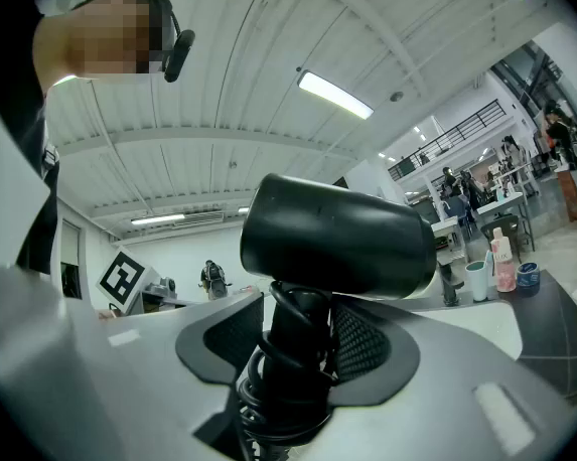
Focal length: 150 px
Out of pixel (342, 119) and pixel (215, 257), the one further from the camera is pixel (215, 257).
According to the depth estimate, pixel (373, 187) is 382 centimetres from the camera.
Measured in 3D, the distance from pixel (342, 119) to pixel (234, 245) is 418 centimetres.
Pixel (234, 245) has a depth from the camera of 449 centimetres.
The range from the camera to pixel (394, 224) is 7 centimetres.
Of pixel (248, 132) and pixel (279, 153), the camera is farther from pixel (279, 153).
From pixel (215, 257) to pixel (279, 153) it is 334 centimetres.
